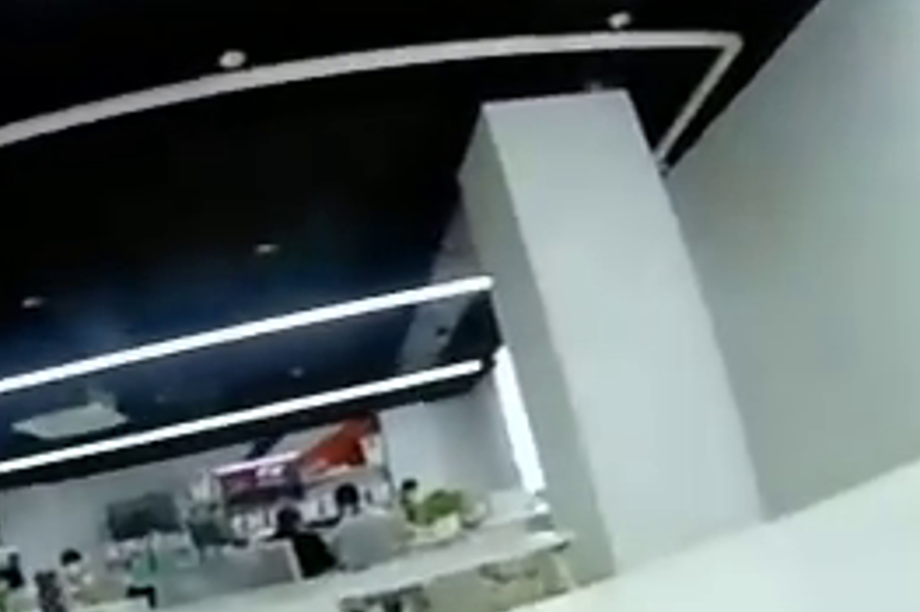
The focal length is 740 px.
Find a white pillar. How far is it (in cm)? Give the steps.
Position in the image: (599, 299)
Edge pixels: (513, 350), (701, 295)
Span in pixels = √((701 − 513)² + (350 − 295)²) = 196 px
True span ≈ 91.0 cm
Depth = focal length × true span ÷ span in pixels = 740 × 91.0 ÷ 196 = 343.6 cm
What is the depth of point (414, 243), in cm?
470.1
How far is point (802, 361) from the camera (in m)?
3.50
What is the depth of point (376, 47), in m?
3.00
